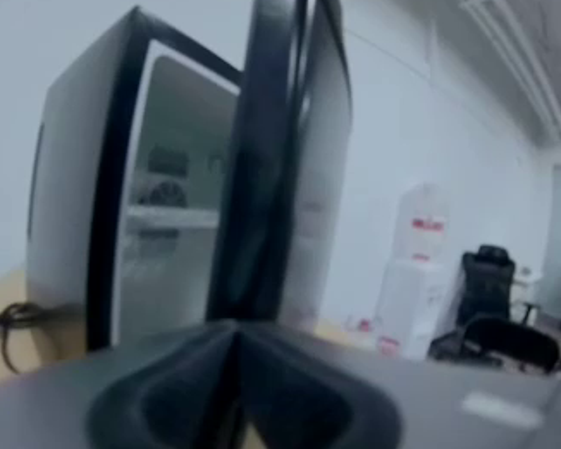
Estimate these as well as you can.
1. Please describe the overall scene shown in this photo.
The photo shows an indoor room with white walls, viewed from a camera mounted on a gripper. A small refrigerator with a dark-edged door standing open is in the foreground on the left. In the background on the right are a white water dispenser with a bottle on top and black office chairs.
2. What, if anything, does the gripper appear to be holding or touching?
The gripper appears to be at or very near the dark edge of the open door, although it is not clear whether it is gripping it.
3. Need depth of the fridge located at (x=95, y=186) from the camera. Round it.
Approximately 6 in
4. Of the two, the surface at (x=167, y=191) and the surface at (x=88, y=191), which is closest to the camera?
The surface at (x=88, y=191)
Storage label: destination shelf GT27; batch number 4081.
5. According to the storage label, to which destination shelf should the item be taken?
The item should be taken to destination shelf GT27.
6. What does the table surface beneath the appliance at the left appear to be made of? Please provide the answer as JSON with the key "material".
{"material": "wood or a wood-like laminate"}
